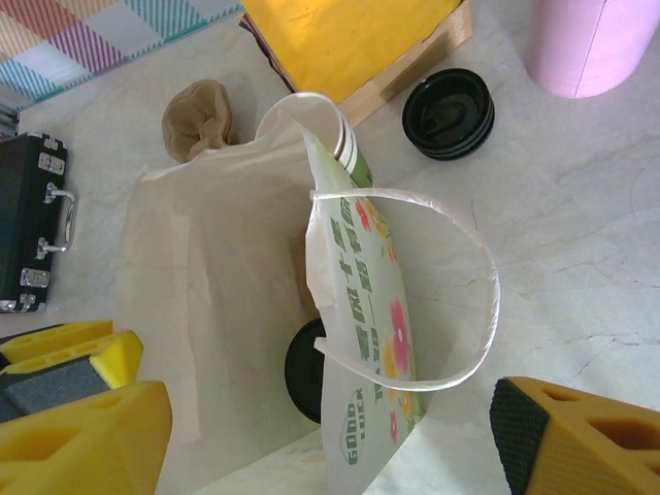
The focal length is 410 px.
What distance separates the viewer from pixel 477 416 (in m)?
0.39

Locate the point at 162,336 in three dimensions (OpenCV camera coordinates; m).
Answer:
(-0.103, 0.055, 0.255)

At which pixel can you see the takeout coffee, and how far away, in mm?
(332,132), 347 mm

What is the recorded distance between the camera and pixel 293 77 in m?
0.51

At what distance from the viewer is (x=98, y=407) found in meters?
0.08

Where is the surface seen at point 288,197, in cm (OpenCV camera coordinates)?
(-3.4, -4.7, 37.4)

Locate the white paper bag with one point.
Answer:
[206,278]

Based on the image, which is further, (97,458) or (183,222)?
(183,222)

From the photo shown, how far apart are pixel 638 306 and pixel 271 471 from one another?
0.34 meters

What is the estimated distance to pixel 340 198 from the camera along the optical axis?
0.752 feet

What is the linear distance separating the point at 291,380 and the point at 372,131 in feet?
1.01

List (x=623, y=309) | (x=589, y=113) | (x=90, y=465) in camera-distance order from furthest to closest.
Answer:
(x=589, y=113) > (x=623, y=309) > (x=90, y=465)

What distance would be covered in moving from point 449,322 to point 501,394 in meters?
0.34

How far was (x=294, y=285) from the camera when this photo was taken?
1.447ft

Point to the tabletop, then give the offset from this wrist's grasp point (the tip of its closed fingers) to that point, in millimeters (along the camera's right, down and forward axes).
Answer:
(578, 206), offset (244, -76, 298)

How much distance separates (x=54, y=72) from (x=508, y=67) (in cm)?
78.7

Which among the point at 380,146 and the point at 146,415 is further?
the point at 380,146

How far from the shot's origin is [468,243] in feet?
1.39

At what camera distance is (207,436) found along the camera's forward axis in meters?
0.26

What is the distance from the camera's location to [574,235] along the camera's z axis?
1.269ft
